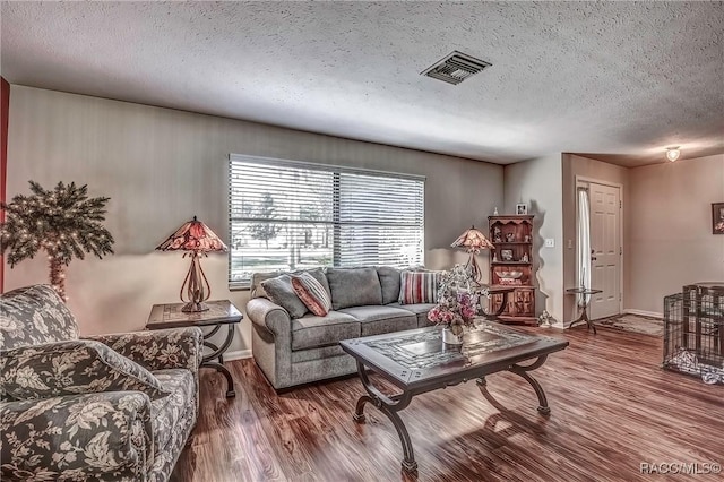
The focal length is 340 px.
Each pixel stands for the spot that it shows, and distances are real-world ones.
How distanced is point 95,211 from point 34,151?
2.45 ft

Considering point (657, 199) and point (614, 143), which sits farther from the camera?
point (657, 199)

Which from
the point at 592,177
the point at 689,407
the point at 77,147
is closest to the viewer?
the point at 689,407

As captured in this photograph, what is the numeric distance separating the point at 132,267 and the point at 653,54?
431 cm

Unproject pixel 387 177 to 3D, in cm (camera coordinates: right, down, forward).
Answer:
(33, -84, 443)

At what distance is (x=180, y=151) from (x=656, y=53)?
382 centimetres

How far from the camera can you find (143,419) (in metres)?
1.21

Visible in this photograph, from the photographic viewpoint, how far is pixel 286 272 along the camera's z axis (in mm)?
3520

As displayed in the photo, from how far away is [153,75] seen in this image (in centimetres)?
252

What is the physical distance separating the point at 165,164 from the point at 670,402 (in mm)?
4598

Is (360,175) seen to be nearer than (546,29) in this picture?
No

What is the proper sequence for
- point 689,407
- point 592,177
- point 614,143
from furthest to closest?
1. point 592,177
2. point 614,143
3. point 689,407

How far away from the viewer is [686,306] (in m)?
3.21

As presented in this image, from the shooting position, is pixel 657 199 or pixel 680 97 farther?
pixel 657 199

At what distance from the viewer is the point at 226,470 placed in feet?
5.79

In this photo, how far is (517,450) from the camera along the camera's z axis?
1921 mm

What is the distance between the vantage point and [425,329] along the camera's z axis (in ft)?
8.53

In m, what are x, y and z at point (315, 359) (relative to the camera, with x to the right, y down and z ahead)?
(-0.38, 0.97, 2.77)

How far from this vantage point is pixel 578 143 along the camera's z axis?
4246 millimetres

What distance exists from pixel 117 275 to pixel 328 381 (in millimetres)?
2085

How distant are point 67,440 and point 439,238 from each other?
4.38 meters

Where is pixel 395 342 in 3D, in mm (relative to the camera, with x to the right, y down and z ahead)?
(228, 693, 2312)

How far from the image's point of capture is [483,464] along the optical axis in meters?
1.81
